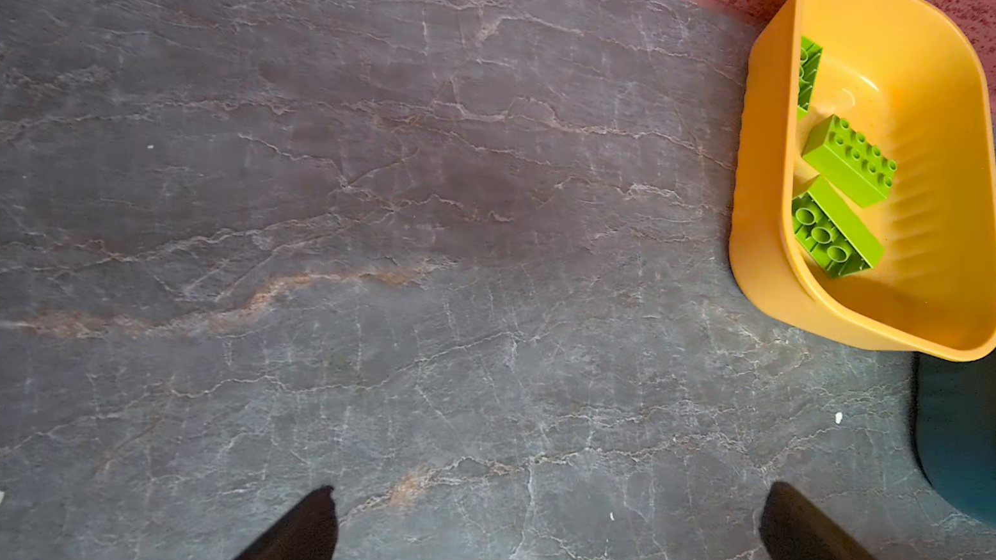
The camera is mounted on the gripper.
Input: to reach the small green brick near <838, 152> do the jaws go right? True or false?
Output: true
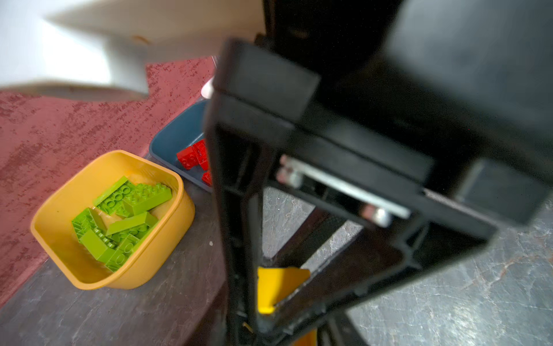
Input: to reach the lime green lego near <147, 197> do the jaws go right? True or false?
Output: false
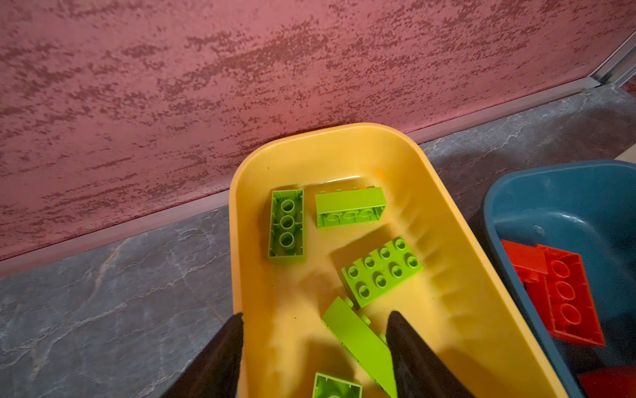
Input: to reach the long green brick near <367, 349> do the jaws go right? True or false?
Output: true
